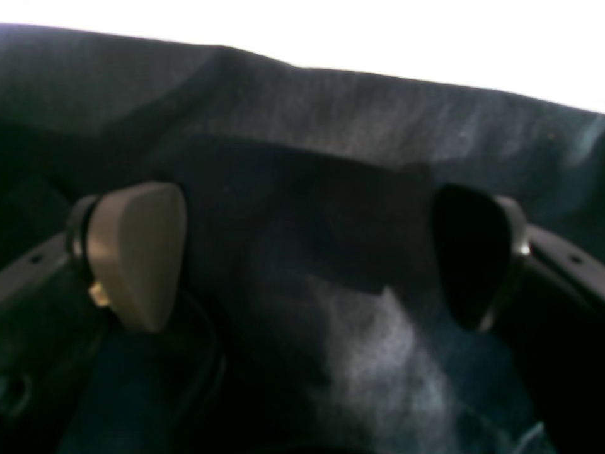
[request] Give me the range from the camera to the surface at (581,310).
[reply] Estimated at 5.6 centimeters.
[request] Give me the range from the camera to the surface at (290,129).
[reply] Estimated at 8.7 centimeters.
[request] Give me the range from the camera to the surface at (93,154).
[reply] Estimated at 9.3 centimeters.
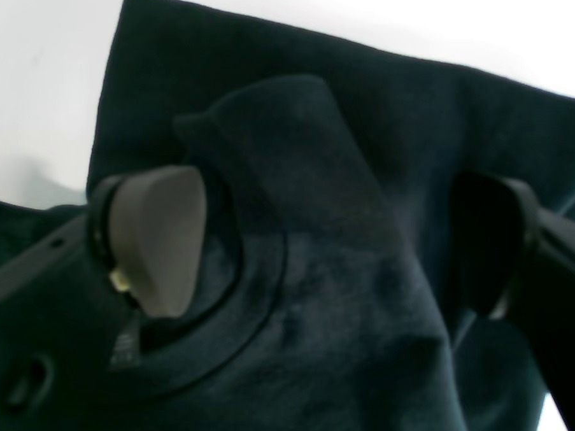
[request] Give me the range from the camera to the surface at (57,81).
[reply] Estimated at 23.2 centimeters.
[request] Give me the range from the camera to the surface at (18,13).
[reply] Estimated at 22.8 centimeters.
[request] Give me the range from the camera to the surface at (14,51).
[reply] Estimated at 23.3 centimeters.
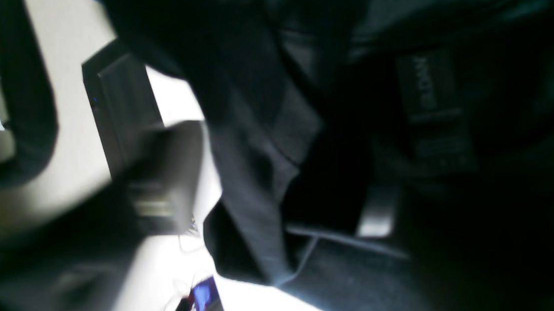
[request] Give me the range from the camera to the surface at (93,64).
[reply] Estimated at 68.1 centimeters.
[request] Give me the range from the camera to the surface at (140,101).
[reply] Estimated at 62.6 centimeters.
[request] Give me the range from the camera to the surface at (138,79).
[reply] Estimated at 62.4 centimeters.
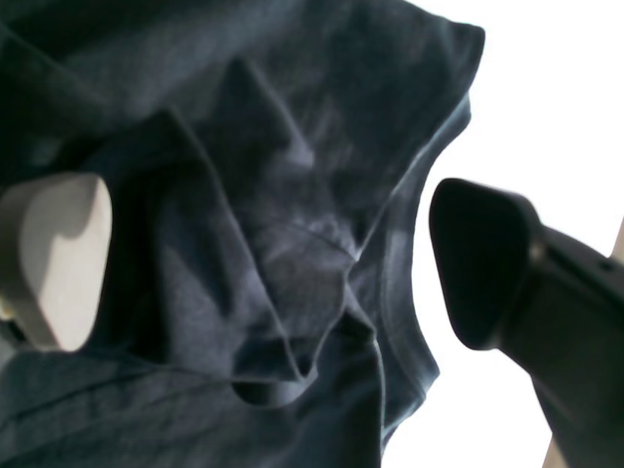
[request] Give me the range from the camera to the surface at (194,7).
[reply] Estimated at 16.5 centimeters.
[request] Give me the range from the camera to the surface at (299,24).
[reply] Estimated at 18.5 centimeters.
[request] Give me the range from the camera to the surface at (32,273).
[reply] Estimated at 6.1 centimeters.
